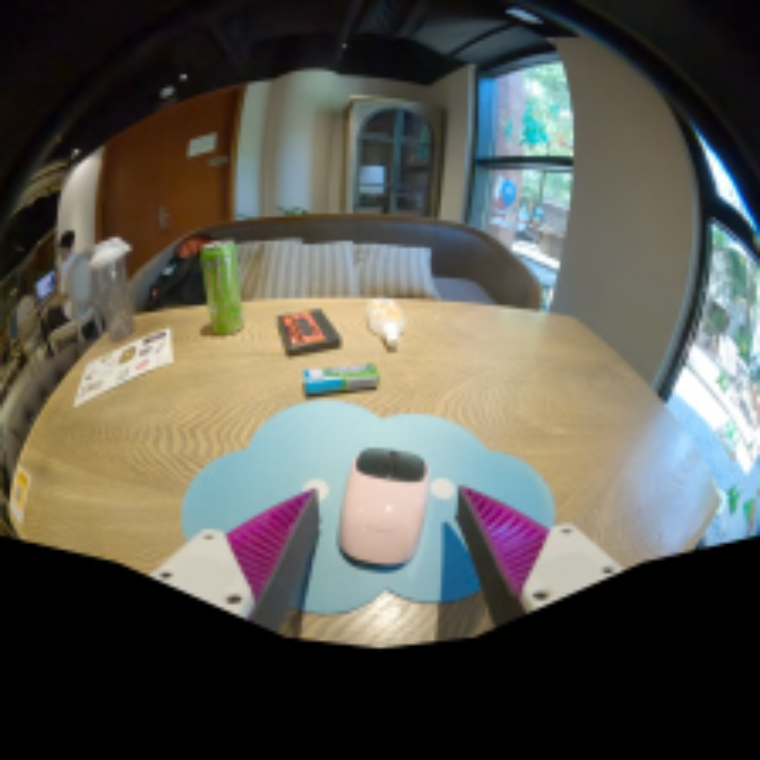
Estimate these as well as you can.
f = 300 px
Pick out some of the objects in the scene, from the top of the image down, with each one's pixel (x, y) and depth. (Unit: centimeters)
- glass door cabinet: [391, 147], 194.6 cm
- striped cushion: [249, 252], 121.5 cm
- green can: [218, 262], 37.1 cm
- gray sofa: [466, 262], 139.1 cm
- striped cushion: [290, 269], 112.1 cm
- striped cushion: [385, 269], 119.2 cm
- white bottle: [388, 320], 45.2 cm
- black and red box: [300, 330], 42.5 cm
- blue and green box: [340, 378], 32.5 cm
- blue cloud-shaped mat: [307, 442], 26.6 cm
- pink computer mouse: [385, 503], 18.3 cm

